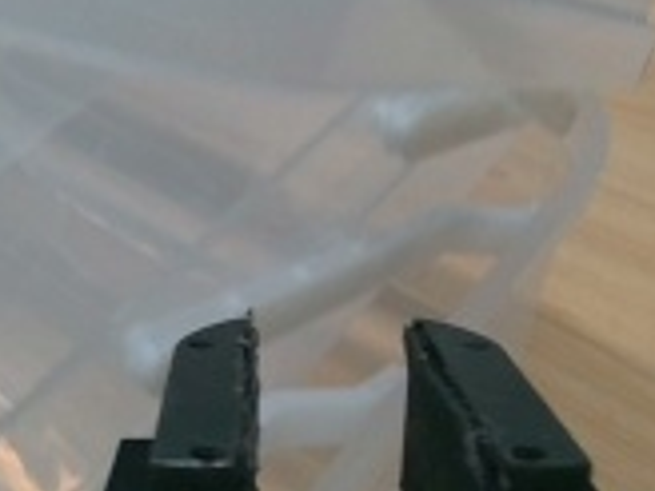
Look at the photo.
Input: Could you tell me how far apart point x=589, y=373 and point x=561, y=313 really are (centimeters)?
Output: About 2.6 centimeters.
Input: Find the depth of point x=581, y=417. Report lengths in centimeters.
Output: Looks like 27.1 centimeters.
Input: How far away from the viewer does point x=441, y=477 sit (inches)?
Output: Close to 3.5 inches.
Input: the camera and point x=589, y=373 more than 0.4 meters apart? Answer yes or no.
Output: No.
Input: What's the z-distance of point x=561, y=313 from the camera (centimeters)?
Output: Roughly 30.1 centimeters from the viewpoint.
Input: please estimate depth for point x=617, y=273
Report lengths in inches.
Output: It's roughly 12.4 inches from the lens.
